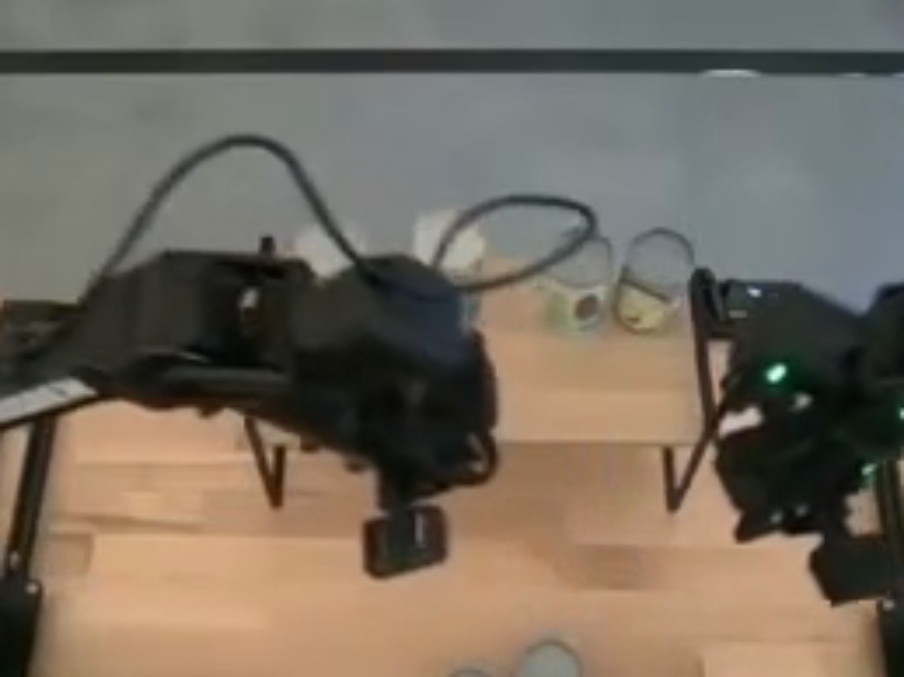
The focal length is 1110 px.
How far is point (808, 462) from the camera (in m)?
0.715
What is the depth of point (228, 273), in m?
0.573
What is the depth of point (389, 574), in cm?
67.1
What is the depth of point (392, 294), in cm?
55.7
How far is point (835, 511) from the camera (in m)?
0.749
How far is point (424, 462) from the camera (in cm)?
67.7
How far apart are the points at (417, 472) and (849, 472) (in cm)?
28.2
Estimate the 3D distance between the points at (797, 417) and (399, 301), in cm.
31.0
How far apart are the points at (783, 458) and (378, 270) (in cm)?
31.1
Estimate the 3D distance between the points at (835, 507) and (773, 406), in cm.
8.6
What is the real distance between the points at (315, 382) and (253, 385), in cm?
5.3
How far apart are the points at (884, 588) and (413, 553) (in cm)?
31.7
